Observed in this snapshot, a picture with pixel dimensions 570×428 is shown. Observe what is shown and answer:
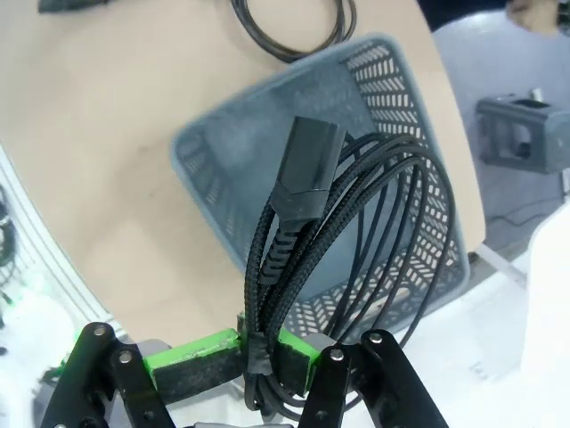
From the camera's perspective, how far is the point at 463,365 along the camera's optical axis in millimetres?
1225

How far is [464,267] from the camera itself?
1.127 feet

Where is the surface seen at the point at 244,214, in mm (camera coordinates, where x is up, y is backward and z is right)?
(10, -407, -53)

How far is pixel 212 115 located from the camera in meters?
0.25

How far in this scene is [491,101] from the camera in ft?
4.04

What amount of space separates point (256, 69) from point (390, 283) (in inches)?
12.64

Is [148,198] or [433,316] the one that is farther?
[433,316]

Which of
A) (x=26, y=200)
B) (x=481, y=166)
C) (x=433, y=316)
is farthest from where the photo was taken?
(x=433, y=316)

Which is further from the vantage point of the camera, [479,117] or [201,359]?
[479,117]

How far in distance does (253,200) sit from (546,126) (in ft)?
4.15

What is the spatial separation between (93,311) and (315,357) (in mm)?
660

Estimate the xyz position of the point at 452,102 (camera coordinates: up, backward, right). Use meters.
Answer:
(0.169, -0.396, 0.236)

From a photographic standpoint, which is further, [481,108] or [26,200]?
[481,108]

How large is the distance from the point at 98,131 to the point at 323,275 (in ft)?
1.19

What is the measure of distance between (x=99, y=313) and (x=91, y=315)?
2.5 centimetres

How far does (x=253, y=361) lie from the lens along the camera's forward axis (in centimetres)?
11.3

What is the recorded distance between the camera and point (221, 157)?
1.241ft

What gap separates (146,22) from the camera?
0.31 metres

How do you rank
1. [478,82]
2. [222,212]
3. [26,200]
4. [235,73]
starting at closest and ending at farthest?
[222,212]
[235,73]
[26,200]
[478,82]

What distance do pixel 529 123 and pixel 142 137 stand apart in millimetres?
1396

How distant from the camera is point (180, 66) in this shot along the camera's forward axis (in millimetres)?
336

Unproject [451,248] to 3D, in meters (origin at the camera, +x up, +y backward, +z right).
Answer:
(-0.031, -0.354, 0.199)

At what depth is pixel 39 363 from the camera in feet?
1.60
